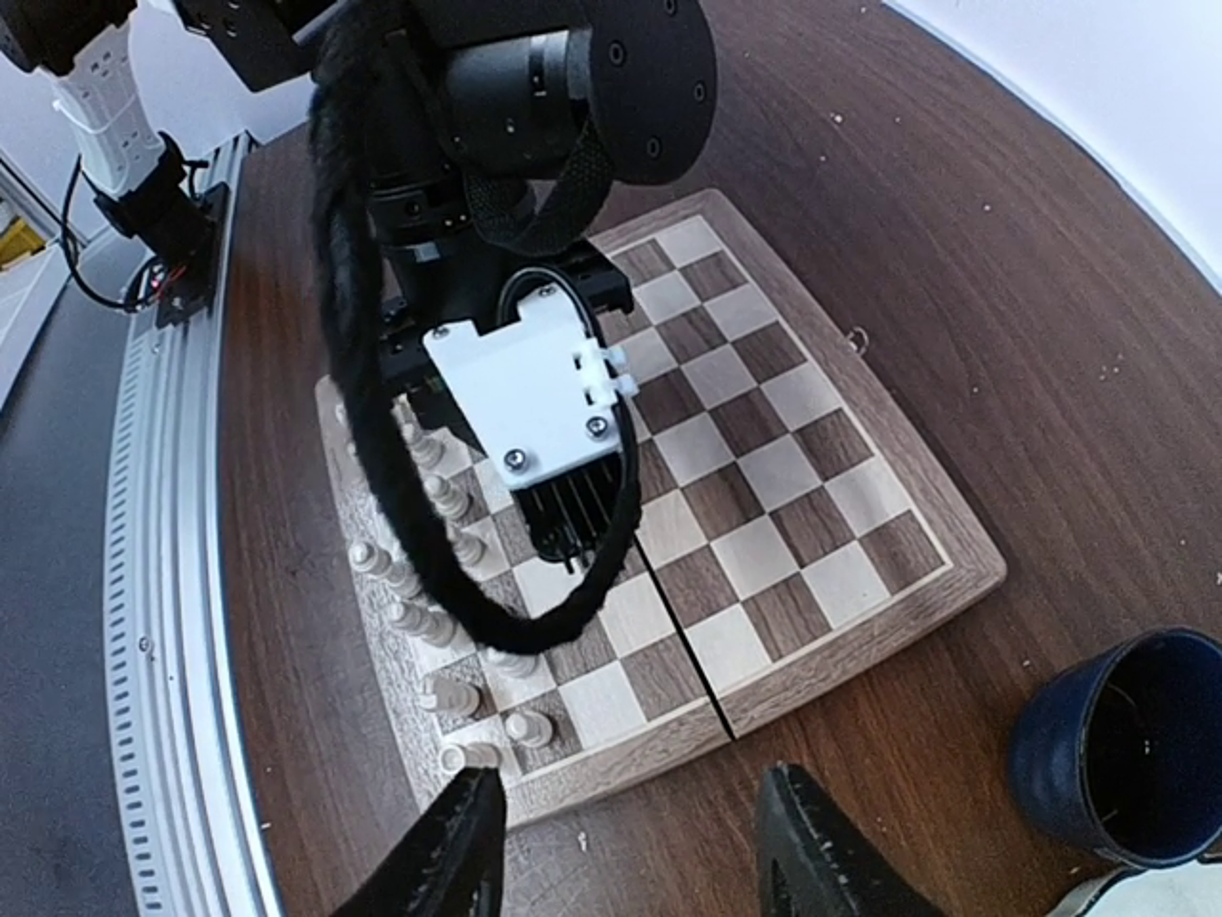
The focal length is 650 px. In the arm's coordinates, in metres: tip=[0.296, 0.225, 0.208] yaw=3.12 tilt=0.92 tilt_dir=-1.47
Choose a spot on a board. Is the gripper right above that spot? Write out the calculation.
Board: pixel (808, 539)
Going straight down, the gripper lands at: (704, 785)
Offset right in the picture ≈ 0.053 m
Offset up in the picture ≈ 0.103 m
Picture right, in the arm's axes = (cos(yaw), sin(yaw)) = (cos(3.12), sin(3.12)) = (-1.000, 0.022)
Picture up, in the arm's axes = (-sin(yaw), cos(yaw)) = (-0.022, -1.000)
Move = offset right × picture right + offset up × picture up = 0.053 × (-1.000, 0.022) + 0.103 × (-0.022, -1.000) = (-0.055, -0.102) m
Target = tip + move = (0.296, 0.225) + (-0.055, -0.102) = (0.241, 0.123) m
Distance to move = √((-0.055)² + (-0.102)²) = 0.116 m
Lined up (within 0.02 m)? 0.116 ≥ 0.02, so no
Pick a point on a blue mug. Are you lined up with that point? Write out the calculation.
Blue mug: pixel (1117, 744)
Going straight down, the gripper lands at: (704, 785)
Offset right in the picture ≈ 0.195 m
Offset up in the picture ≈ -0.011 m, after correcting for the viewing angle (in raw pixels, the point is above the landing spot)
Picture right, in the arm's axes = (cos(yaw), sin(yaw)) = (cos(3.12), sin(3.12)) = (-1.000, 0.022)
Picture up, in the arm's axes = (-sin(yaw), cos(yaw)) = (-0.022, -1.000)
Move = offset right × picture right + offset up × picture up = 0.195 × (-1.000, 0.022) + (-0.011) × (-0.022, -1.000) = (-0.195, 0.015) m
Target = tip + move = (0.296, 0.225) + (-0.195, 0.015) = (0.101, 0.240) m
Distance to move = √((-0.195)² + 0.015²) = 0.196 m
Lined up (within 0.02 m)? 0.196 ≥ 0.02, so no
